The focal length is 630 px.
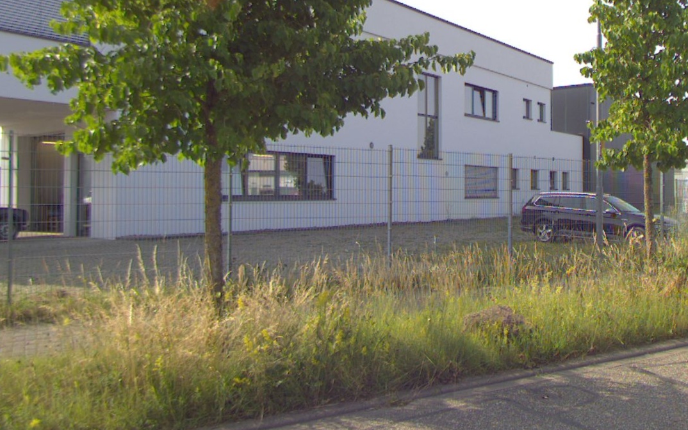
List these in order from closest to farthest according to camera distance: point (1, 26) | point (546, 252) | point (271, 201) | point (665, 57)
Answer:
point (665, 57) → point (546, 252) → point (1, 26) → point (271, 201)

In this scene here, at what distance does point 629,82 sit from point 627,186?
6.04 meters

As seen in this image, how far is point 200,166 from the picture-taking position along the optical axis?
5263 mm

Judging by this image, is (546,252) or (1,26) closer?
(546,252)

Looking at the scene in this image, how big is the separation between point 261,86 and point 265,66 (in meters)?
0.49

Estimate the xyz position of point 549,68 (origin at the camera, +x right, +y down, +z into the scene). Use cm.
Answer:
(1250, -858, 3678)

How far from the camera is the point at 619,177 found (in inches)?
501

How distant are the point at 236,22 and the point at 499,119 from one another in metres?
29.5

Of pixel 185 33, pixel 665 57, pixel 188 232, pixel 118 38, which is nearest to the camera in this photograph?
pixel 118 38

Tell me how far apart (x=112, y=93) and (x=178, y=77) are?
1.59 feet

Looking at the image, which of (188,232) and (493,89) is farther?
(493,89)

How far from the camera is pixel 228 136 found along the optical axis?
4686 mm

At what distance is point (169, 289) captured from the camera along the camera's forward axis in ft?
28.0

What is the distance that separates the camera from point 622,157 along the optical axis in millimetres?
8413

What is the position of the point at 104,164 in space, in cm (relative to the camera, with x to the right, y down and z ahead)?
(-149, -31, 421)

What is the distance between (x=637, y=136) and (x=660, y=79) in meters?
0.70

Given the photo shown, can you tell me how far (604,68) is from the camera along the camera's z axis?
7.48 metres

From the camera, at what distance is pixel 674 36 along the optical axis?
23.7 feet

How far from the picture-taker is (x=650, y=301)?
6949 mm

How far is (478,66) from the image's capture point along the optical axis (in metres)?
31.0

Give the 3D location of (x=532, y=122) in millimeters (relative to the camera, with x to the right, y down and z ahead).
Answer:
(10909, -5128, 35403)

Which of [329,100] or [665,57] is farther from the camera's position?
[665,57]

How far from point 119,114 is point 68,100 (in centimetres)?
52
